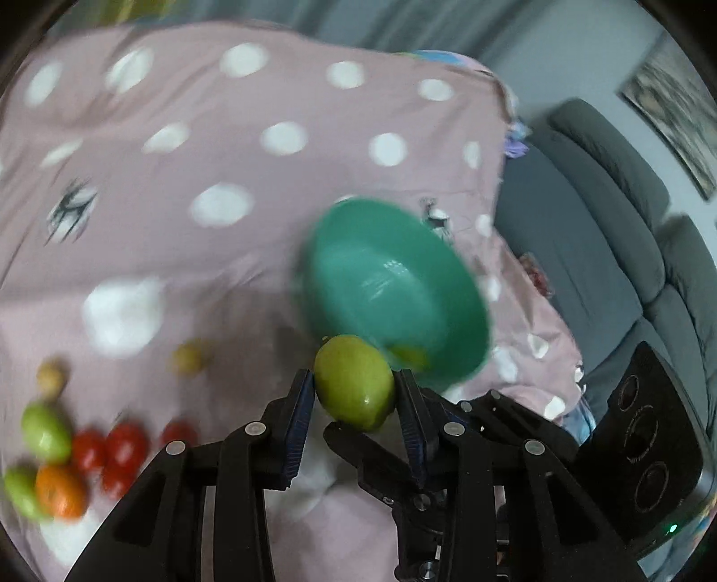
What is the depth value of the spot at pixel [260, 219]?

296 mm

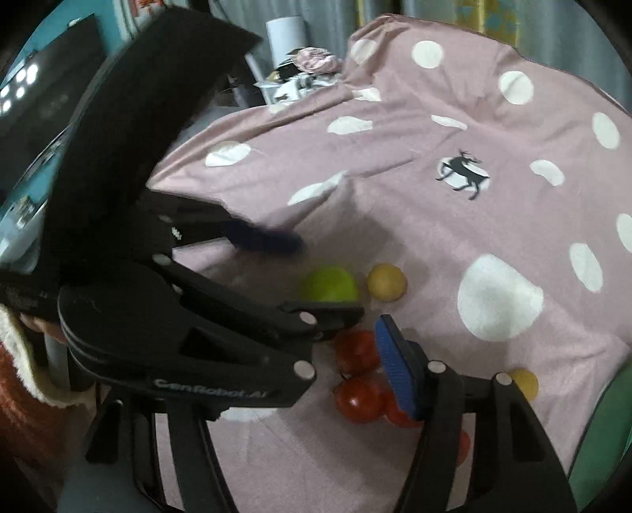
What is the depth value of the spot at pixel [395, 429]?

112 mm

